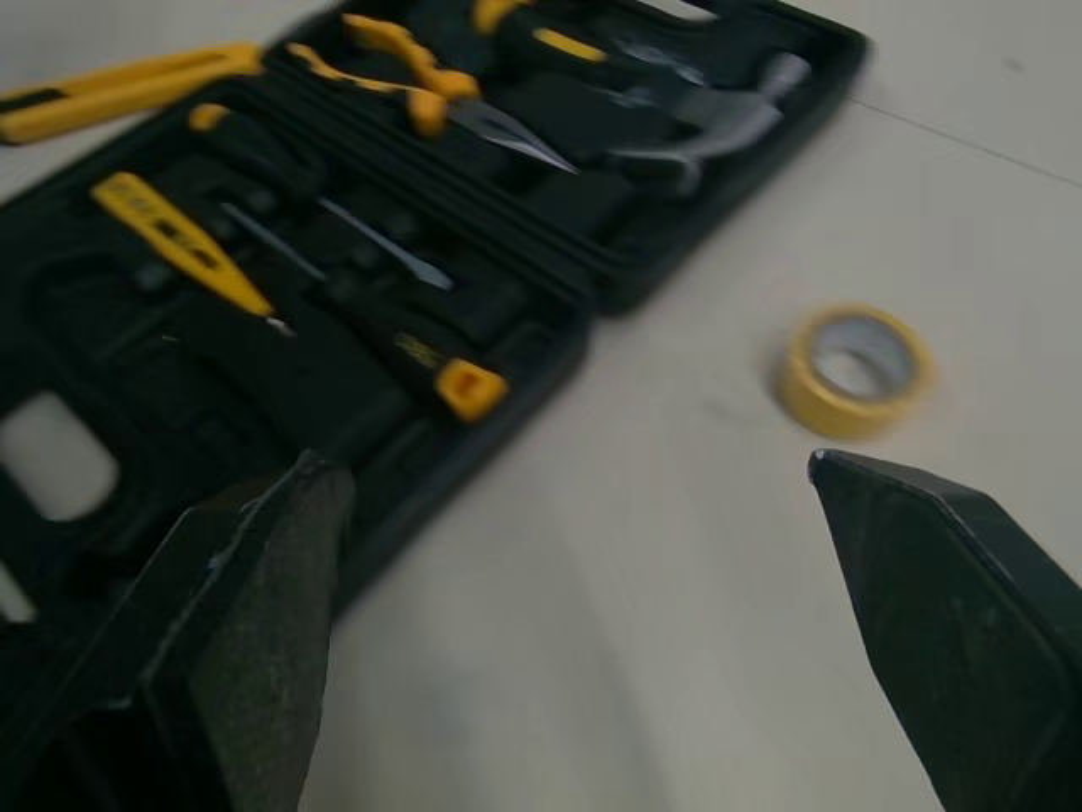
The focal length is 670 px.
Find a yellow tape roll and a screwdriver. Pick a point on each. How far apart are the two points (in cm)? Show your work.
Yellow tape roll: at (857, 367), depth ≈ 22.1 cm
Screwdriver: at (125, 195), depth ≈ 27.5 cm
Gap across the image ≈ 28.9 cm
Depth gap = 27.5 − 22.1 = 5.4 cm
Straight-line distance = √(gap across the image² + depth gap²) = √(28.9² + 5.4²) = 29.4 cm
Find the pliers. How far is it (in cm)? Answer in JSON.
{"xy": [445, 93], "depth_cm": 28.7}
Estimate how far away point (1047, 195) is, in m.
0.256
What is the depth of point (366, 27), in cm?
32.1
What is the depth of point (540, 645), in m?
0.186
